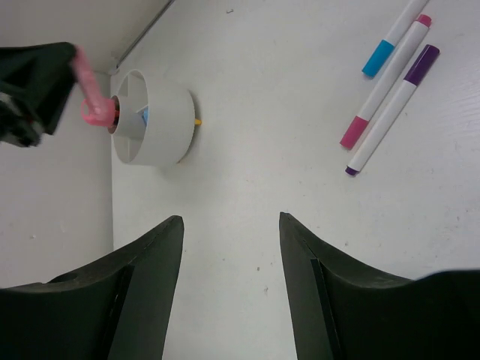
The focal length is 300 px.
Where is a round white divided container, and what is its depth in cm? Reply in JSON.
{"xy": [159, 144], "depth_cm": 45.6}
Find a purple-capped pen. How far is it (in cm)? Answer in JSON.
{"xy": [430, 52], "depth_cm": 23.4}
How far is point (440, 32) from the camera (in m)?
0.23
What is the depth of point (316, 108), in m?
0.32
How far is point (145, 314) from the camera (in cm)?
9.0
